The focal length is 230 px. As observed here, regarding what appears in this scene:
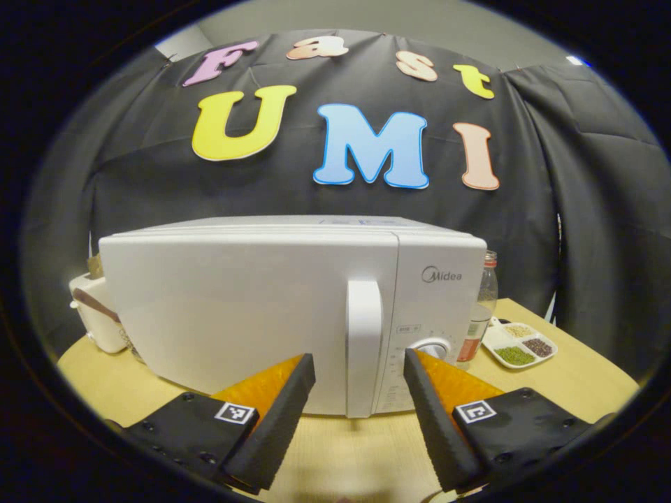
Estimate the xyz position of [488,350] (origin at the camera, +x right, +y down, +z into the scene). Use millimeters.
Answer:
(317, 238, 342)

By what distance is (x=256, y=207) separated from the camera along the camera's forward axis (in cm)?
63.9

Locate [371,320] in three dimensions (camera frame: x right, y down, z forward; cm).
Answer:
(2.2, 5.0, 13.5)

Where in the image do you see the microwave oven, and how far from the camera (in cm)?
[244,307], 17.1 cm

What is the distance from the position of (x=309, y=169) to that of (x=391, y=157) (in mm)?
265

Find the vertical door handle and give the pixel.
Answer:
[363,346]

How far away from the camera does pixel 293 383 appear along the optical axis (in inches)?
3.86

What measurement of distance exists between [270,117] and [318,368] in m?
0.763

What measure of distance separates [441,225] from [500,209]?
30.7cm

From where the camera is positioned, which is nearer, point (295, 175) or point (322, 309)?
point (322, 309)

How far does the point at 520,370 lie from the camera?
24.7 cm

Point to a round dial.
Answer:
(430, 348)

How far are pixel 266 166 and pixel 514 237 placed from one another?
97.7cm

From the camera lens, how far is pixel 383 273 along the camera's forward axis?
0.161 meters

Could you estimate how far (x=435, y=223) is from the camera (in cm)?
71.4

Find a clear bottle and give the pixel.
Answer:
(484, 300)

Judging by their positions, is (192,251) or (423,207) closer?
(192,251)

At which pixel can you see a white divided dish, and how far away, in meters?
(519, 342), 0.314 meters

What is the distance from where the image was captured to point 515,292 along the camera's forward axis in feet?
2.317

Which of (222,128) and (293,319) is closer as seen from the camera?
(293,319)

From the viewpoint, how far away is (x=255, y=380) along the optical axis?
3.88 inches

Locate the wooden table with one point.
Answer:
(580,381)

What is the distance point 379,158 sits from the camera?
647 mm
